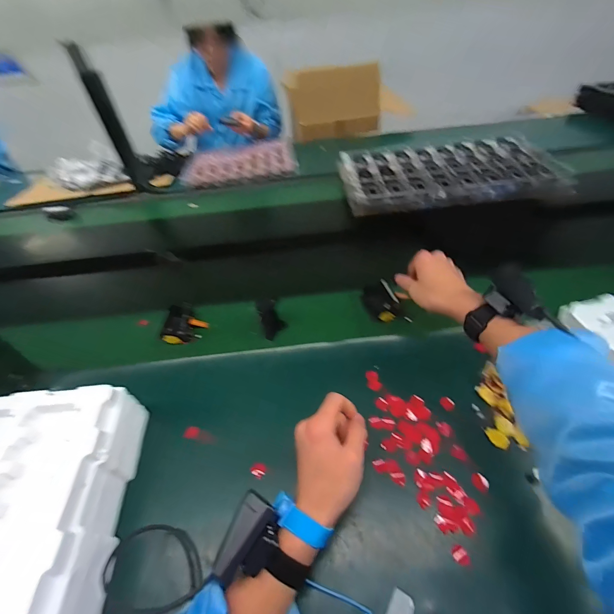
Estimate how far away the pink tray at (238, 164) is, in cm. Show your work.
Edge pixels: (179, 178), (297, 161)
Real size: about 41.2 cm
Size in pixels = sqrt((297 - 179)^2 + (178 - 161)^2) = 119 px
Focal length: about 320 px
Depth = focal length * real size / size in pixels = 320 * 41.2 / 119 = 110.8 cm
